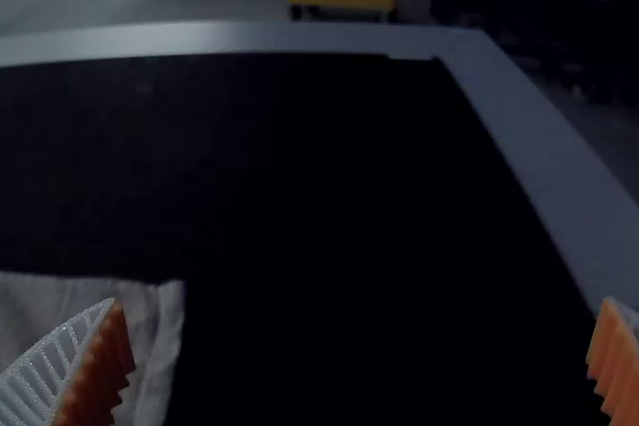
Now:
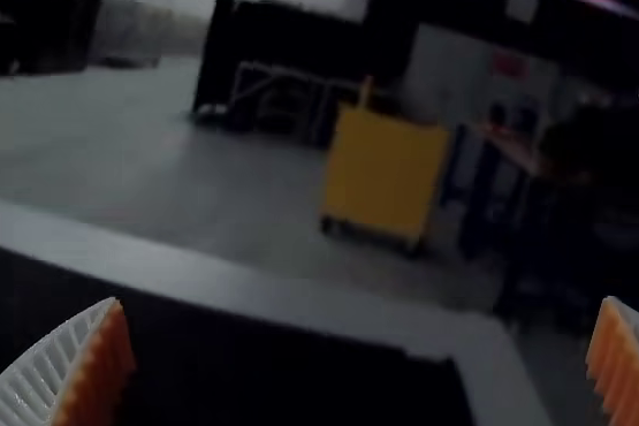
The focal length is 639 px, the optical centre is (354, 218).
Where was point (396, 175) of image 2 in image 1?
out of view
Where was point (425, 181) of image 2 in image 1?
out of view
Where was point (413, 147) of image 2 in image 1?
out of view
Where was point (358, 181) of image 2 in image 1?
out of view
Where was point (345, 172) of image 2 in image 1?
out of view
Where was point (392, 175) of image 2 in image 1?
out of view
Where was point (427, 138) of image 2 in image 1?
out of view
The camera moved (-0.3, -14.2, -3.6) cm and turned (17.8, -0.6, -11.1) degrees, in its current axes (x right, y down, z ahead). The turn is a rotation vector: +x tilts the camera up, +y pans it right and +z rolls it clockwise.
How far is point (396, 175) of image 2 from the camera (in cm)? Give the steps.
In image 1: out of view, so can't triangulate
Depth by eye ≈ 387.3 cm
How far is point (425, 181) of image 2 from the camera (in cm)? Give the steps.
In image 1: out of view, so can't triangulate
Depth by eye ≈ 385.3 cm
